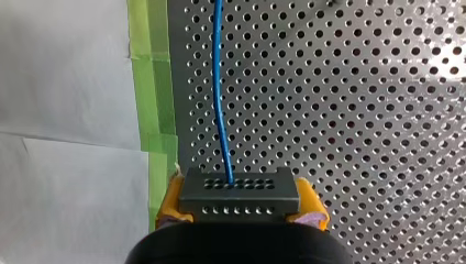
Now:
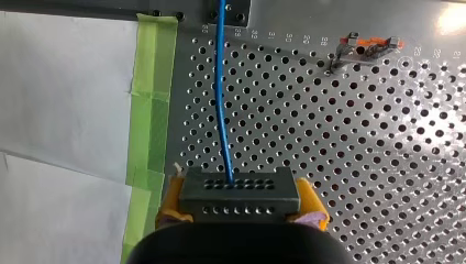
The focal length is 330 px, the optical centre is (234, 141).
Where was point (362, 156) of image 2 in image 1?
[376, 88]
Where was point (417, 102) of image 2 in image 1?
[429, 20]
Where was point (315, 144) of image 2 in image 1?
[326, 82]
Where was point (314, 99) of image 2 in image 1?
[319, 34]
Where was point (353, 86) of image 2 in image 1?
[358, 13]
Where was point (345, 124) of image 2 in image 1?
[355, 56]
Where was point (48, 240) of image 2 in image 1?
[78, 214]
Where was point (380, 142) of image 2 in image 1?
[394, 69]
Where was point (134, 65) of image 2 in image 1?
[129, 28]
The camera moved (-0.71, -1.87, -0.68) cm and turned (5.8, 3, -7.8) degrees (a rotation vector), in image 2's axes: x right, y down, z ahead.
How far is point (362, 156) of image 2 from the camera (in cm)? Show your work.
In image 1: (376, 88)
Lens distortion: small
With the camera's turn undone = (376, 88) rotated by (-5.8, -3, 7.8) degrees = (358, 140)
Parallax in y = 140 - 156 = -16 px
Pixels from centre = 140 - 141 = -1 px
Depth = (focal length * move down - pixels from centre * move ahead) / parallax = (330 * (-1.87) - (-1) * (-0.68)) / (-16) = (-617.1 - 0.68) / (-16) = -617.78 / (-16) = 38.6 cm
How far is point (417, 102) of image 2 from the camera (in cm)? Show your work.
In image 1: (429, 20)
Lens distortion: small
With the camera's turn undone = (429, 20) rotated by (-5.8, -3, 7.8) degrees = (413, 84)
Parallax in y = 84 - 102 = -18 px
Pixels from centre = 84 - 141 = -57 px
Depth = (focal length * move down - pixels from centre * move ahead) / parallax = (330 * (-1.87) - (-57) * (-0.68)) / (-18) = (-617.1 - 38.76) / (-18) = -655.86 / (-18) = 36.4 cm
